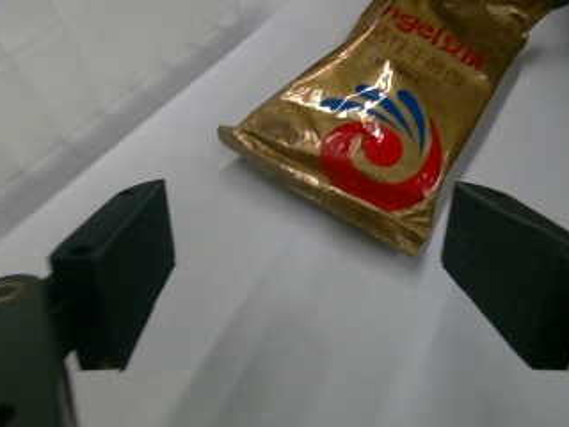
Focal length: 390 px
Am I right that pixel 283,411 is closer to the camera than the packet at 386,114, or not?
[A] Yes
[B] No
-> A
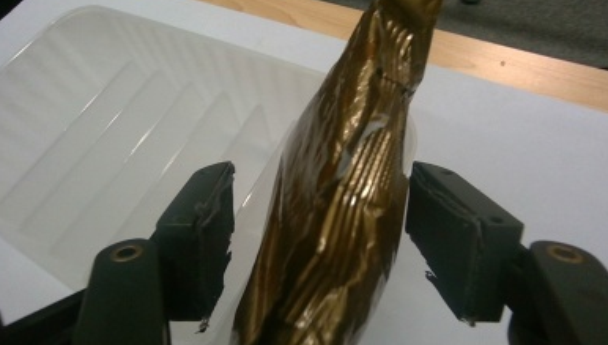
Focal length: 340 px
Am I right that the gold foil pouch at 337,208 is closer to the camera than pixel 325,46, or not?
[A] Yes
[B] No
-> A
